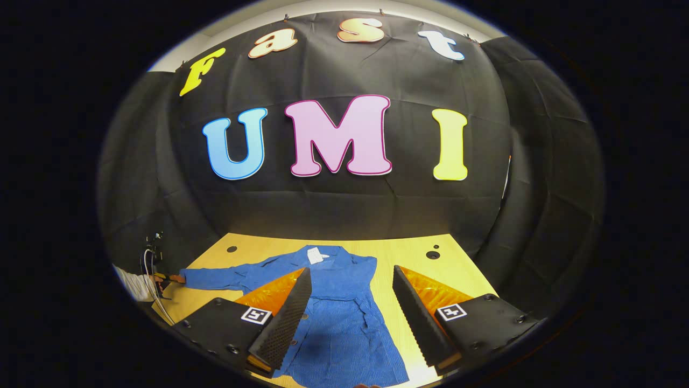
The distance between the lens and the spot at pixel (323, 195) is 65 cm.
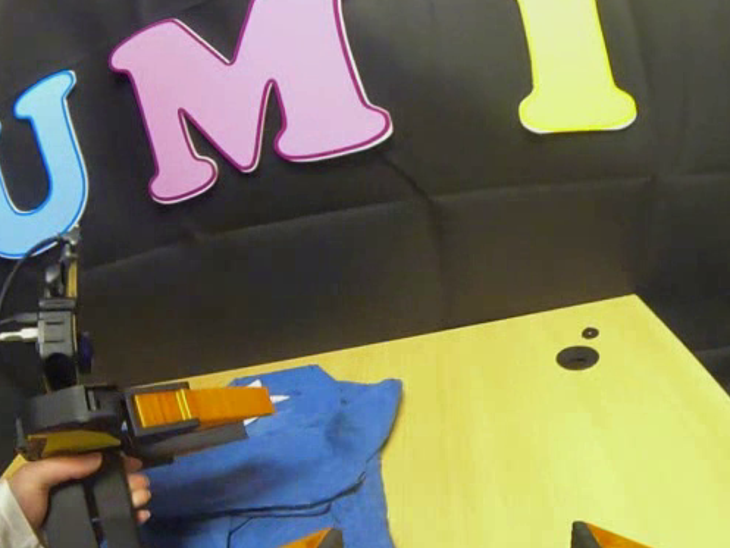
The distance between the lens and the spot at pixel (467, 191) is 61 cm.
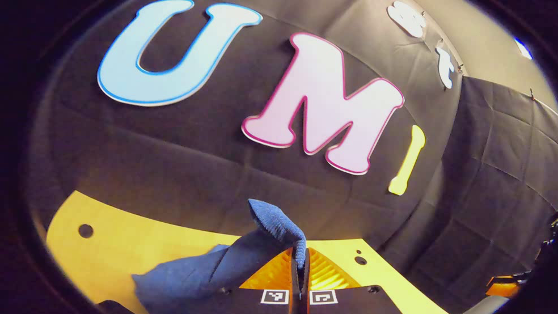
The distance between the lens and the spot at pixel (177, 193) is 37 cm.
